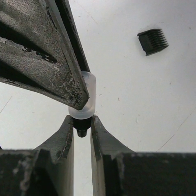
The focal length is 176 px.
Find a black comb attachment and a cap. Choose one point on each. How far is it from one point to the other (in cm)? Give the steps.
Black comb attachment: pixel (152, 41), depth ≈ 35.2 cm
Cap: pixel (92, 94), depth ≈ 12.5 cm
Gap in the image plane ≈ 17.4 cm
Depth gap = 35.2 - 12.5 = 22.7 cm
Total distance = sqrt(gap in the image plane^2 + depth gap^2) = sqrt(17.4^2 + 22.7^2) = 28.6 cm
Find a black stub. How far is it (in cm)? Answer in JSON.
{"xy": [82, 127], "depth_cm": 13.3}
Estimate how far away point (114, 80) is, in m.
0.35
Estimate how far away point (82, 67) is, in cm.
12.1
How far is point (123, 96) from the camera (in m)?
0.35
